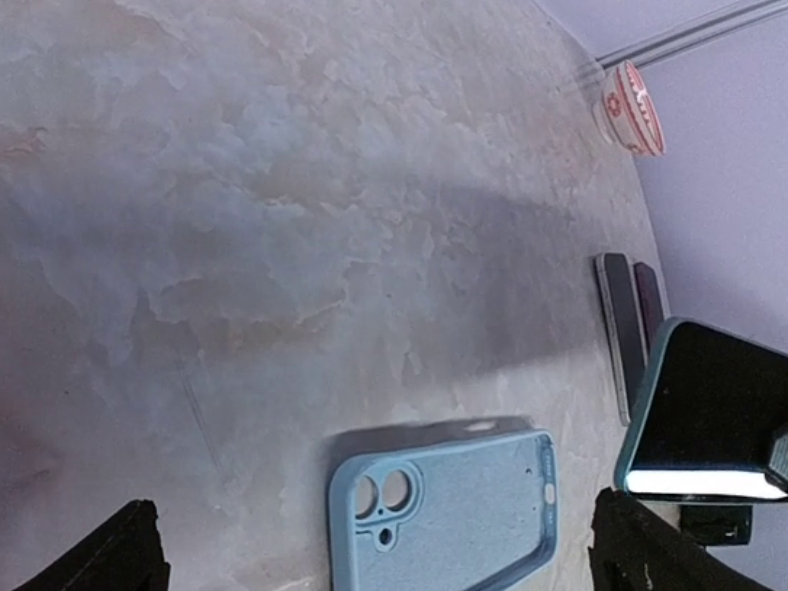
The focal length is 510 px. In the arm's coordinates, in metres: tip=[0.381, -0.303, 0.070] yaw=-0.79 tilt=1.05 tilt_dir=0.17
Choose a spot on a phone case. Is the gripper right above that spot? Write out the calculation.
Phone case: pixel (473, 529)
Where the gripper would land: (224, 504)
Gap right in the image: about 0.124 m
Gap up in the image: about -0.023 m
Image right, in the arm's axes = (cos(yaw), sin(yaw)) = (cos(-0.79), sin(-0.79)) = (0.704, -0.710)
Image up, in the arm's axes = (-sin(yaw), cos(yaw)) = (0.710, 0.704)
Move = gap right * image right + gap up * image up = 0.124 * (0.704, -0.710) + (-0.023) * (0.710, 0.704) = (0.071, -0.104) m
Target = tip + move = (0.381, -0.303) + (0.071, -0.104) = (0.452, -0.407) m
Length of the move = sqrt(0.071^2 + (-0.104)^2) = 0.126 m
Lined up (within 0.02 m)? 0.126 >= 0.02, so no
